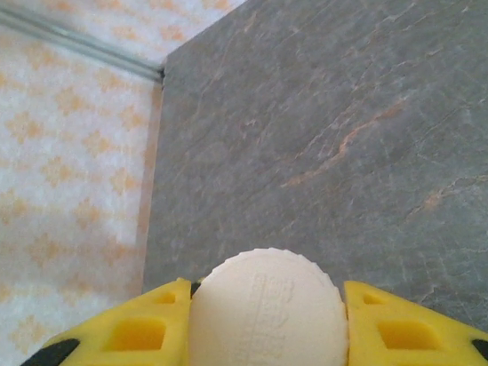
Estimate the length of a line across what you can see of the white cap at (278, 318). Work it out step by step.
Real span ≈ 3.2 cm
Edge pixels: (190, 318), (346, 318)
Span in pixels = 346 - 190 = 156 px
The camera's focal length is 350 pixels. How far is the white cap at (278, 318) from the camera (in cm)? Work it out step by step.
Depth = focal length · real span / span in pixels = 350 · 3.2 / 156 = 7.2 cm
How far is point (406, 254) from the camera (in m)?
0.313
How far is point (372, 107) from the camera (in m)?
0.365
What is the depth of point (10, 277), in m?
0.584
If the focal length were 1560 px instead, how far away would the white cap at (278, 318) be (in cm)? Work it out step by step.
Depth = focal length · real span / span in pixels = 1560 · 3.2 / 156 = 32.0 cm
